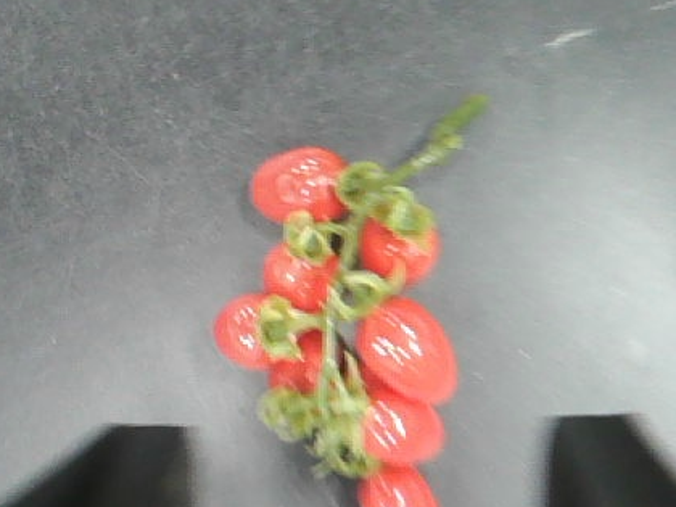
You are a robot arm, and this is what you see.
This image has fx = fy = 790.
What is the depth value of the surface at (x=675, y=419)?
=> 9 in from the camera.
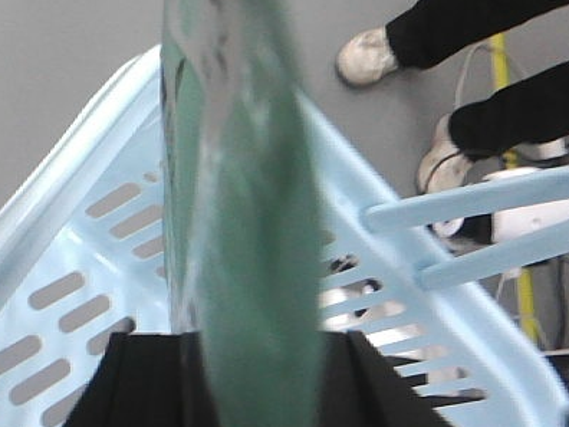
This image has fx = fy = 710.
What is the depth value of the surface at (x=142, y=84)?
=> 10 in from the camera.
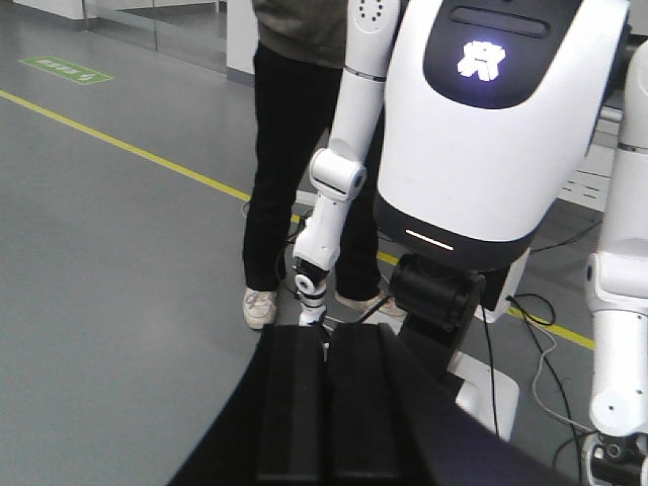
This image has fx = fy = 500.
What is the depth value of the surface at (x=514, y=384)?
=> 48 in from the camera.
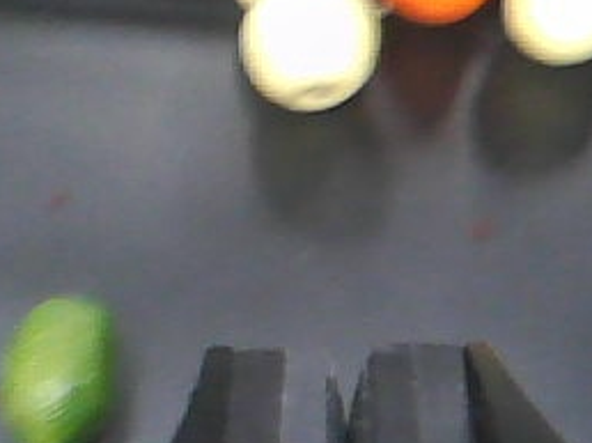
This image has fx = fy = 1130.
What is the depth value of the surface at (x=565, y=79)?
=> 29 in from the camera.
